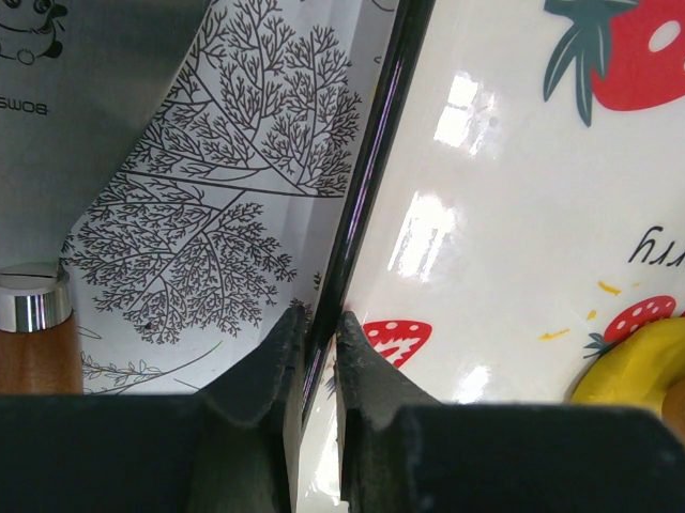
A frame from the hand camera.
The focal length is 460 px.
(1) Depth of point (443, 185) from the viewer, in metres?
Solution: Depth: 0.144 m.
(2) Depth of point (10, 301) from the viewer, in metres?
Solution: Somewhere near 0.112 m.
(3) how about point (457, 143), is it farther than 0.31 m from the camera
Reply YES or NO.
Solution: NO
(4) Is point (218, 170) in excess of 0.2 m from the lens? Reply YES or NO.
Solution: NO
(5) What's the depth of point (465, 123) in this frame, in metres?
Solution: 0.135 m, roughly.
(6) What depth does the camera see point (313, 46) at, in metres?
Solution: It's about 0.119 m away.
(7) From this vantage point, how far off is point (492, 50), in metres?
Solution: Depth: 0.127 m.
